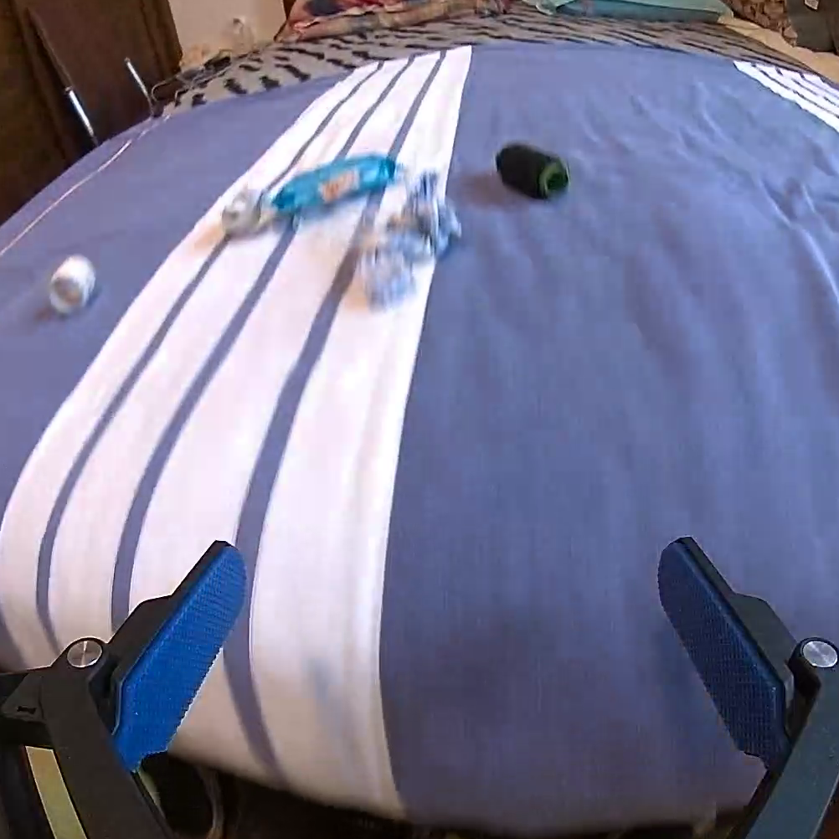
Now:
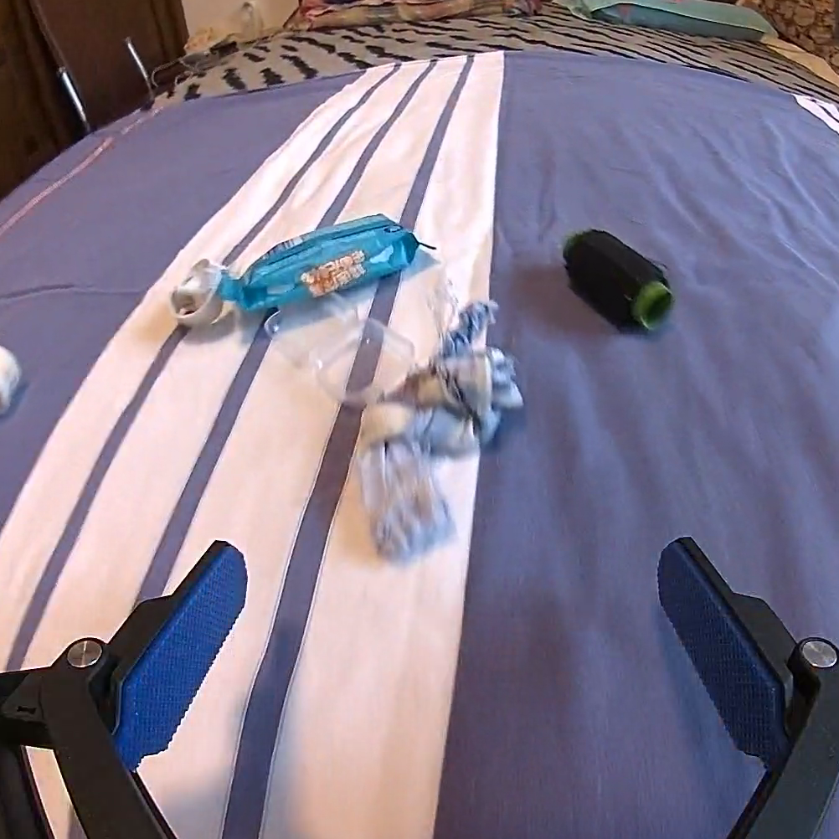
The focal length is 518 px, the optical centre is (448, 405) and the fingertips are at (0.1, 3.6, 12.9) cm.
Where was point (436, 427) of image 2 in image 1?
[406, 242]
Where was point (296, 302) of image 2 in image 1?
[314, 206]
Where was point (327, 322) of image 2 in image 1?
[336, 216]
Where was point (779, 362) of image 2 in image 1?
[652, 209]
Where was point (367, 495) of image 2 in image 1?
[363, 282]
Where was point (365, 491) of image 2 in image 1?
[363, 280]
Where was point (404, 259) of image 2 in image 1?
[386, 176]
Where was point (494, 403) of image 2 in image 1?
[442, 229]
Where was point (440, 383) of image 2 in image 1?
[407, 218]
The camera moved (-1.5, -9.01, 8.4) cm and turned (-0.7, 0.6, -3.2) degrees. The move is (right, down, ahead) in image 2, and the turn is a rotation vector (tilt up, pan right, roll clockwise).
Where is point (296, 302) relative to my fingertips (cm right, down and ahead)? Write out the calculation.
Match in image 1: (314, 206)
Lens distortion: too large to triangulate
Depth: about 23.2 cm
Right of the camera: about -7.1 cm
Down from the camera: about -4.8 cm
From the fingertips = (right, down, depth) - fingertips = (-7.1, -4.8, 23.2) - (0.1, 3.6, 12.9) = (-7.2, -8.4, 10.3) cm
Would the fingertips close on that exact spot? no
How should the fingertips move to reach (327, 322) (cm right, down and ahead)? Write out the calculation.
Match in image 1: (336, 216)
Lens distortion: too large to triangulate
Depth: about 22.1 cm
Right of the camera = (x - centre x) * depth / focal length = (327 - 448) * 22.1 / 518 = -5.2 cm
Down from the camera = (y - centre y) * depth / focal length = (322 - 405) * 22.1 / 518 = -3.5 cm
From the fingertips = (right, down, depth) - fingertips = (-5.2, -3.5, 22.1) - (0.1, 3.6, 12.9) = (-5.3, -7.1, 9.2) cm
Would the fingertips close on that exact spot? no
